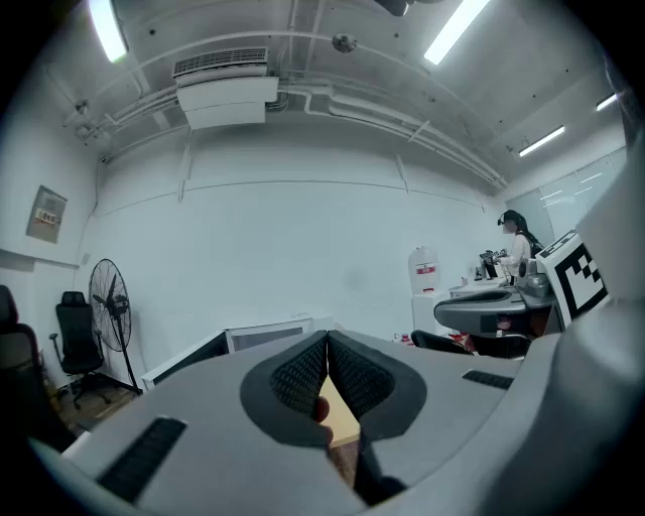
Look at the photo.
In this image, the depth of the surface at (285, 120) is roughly 58.4 in.
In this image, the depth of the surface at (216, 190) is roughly 46.0 in.
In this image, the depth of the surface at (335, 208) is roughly 55.4 in.
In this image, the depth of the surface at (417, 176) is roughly 71.5 in.
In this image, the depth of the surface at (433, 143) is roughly 58.5 in.
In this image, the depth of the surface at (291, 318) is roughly 22.0 in.
